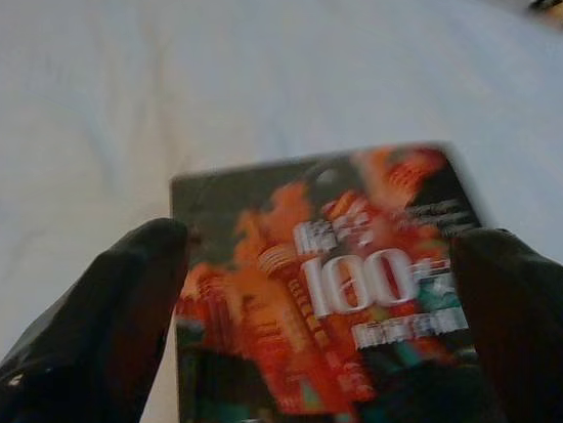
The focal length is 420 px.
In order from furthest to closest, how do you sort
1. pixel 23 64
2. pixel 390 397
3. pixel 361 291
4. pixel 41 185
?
pixel 23 64 > pixel 41 185 > pixel 361 291 > pixel 390 397

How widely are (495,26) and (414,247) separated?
224 mm

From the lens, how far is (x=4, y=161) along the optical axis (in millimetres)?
236

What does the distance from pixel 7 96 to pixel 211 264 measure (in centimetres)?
19.9

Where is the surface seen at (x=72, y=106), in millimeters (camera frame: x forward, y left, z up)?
(264, 134, 67)

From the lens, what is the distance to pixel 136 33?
1.031ft

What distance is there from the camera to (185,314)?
0.552 ft

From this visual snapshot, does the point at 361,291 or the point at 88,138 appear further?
the point at 88,138

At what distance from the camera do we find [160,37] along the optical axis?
0.310m

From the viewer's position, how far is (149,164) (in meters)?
0.232

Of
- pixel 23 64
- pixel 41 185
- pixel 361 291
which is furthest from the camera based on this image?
pixel 23 64

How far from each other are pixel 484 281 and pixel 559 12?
329 millimetres

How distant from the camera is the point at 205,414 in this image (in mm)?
144

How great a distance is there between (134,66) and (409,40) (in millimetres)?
199

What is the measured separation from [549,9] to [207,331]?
13.62 inches

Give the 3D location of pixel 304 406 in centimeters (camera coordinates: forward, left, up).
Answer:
(14.6, -0.8, -6.8)

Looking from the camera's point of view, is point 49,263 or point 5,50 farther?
point 5,50

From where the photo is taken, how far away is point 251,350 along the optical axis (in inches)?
6.23

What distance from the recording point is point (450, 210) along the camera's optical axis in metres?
0.199

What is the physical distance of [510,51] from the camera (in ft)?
0.950

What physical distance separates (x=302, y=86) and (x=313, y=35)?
6.3cm

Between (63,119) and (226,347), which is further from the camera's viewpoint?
(63,119)

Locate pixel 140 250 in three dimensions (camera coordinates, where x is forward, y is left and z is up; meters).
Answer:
(0.078, 0.026, -0.007)
